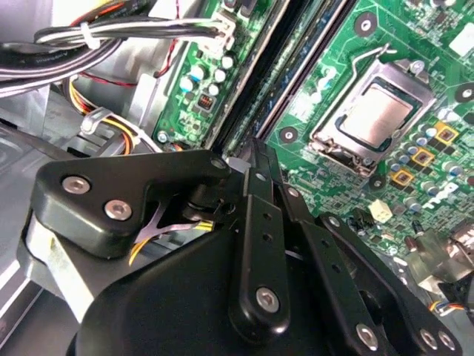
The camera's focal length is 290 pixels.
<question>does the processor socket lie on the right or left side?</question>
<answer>Right.</answer>
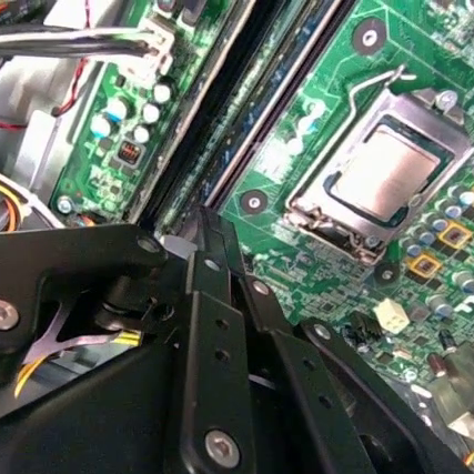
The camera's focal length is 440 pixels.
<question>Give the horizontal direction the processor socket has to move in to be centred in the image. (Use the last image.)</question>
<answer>Left.</answer>
